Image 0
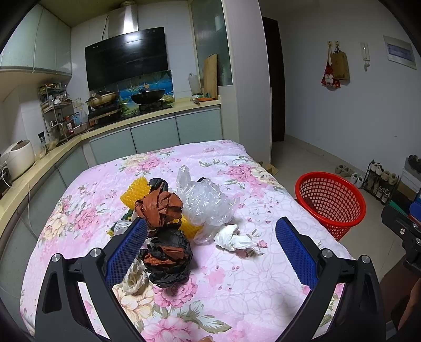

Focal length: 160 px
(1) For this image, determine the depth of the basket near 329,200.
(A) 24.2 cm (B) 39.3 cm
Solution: (B) 39.3 cm
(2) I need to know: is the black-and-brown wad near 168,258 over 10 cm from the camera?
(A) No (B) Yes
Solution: (B) Yes
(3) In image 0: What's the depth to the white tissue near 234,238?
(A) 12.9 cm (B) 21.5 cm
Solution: (B) 21.5 cm
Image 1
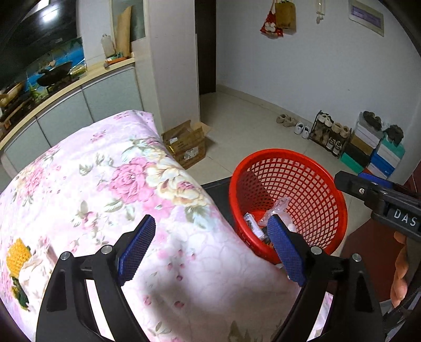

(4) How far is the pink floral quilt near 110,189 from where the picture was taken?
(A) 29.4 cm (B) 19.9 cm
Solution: (B) 19.9 cm
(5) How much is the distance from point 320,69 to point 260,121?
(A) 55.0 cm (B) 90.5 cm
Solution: (B) 90.5 cm
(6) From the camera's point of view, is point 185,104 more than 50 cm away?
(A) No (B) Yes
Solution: (B) Yes
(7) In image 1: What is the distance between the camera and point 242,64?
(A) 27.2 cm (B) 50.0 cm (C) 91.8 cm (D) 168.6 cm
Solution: (D) 168.6 cm
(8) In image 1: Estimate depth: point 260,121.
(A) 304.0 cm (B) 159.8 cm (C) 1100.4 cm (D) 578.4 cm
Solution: (B) 159.8 cm
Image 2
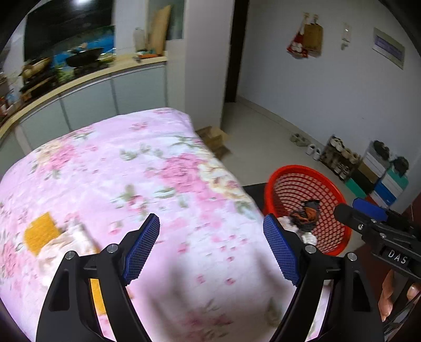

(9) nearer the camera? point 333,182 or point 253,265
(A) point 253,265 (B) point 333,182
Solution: (A) point 253,265
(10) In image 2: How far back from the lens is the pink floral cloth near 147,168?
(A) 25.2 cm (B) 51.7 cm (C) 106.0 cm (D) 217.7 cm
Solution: (A) 25.2 cm
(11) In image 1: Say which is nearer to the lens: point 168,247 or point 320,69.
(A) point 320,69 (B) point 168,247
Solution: (B) point 168,247
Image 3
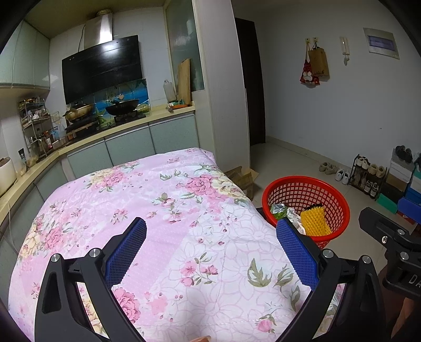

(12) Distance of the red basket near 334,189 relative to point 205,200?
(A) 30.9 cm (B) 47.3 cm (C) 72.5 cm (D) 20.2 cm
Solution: (A) 30.9 cm
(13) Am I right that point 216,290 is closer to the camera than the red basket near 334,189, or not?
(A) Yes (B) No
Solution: (A) Yes
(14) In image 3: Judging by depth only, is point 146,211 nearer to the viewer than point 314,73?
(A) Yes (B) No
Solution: (A) Yes
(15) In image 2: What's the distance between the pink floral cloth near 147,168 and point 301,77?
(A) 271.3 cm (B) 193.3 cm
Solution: (B) 193.3 cm
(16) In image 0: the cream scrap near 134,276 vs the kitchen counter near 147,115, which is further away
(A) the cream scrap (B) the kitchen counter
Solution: (B) the kitchen counter
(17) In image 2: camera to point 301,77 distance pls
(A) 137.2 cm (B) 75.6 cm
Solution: (A) 137.2 cm
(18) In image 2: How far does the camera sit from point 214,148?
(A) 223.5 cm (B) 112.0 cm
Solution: (B) 112.0 cm
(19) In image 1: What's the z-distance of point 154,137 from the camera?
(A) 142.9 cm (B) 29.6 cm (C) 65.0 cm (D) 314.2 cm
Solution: (B) 29.6 cm
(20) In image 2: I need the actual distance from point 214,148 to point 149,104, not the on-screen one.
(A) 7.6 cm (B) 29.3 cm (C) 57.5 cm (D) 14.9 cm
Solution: (C) 57.5 cm
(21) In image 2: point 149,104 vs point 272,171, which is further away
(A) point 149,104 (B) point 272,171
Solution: (B) point 272,171
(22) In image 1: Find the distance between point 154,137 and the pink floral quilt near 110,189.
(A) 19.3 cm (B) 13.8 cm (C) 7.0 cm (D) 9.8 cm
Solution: (B) 13.8 cm
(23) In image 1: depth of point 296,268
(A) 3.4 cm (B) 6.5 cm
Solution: (B) 6.5 cm
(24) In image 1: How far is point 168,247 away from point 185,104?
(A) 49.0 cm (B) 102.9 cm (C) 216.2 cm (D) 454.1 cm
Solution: (B) 102.9 cm
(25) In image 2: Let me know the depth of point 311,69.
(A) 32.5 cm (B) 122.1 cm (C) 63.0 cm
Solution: (B) 122.1 cm
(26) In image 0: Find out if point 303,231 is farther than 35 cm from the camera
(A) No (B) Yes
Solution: (A) No
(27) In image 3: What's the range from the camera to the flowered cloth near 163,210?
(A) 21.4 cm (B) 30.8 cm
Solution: (B) 30.8 cm
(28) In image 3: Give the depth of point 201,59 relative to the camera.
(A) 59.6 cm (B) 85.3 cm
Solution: (B) 85.3 cm
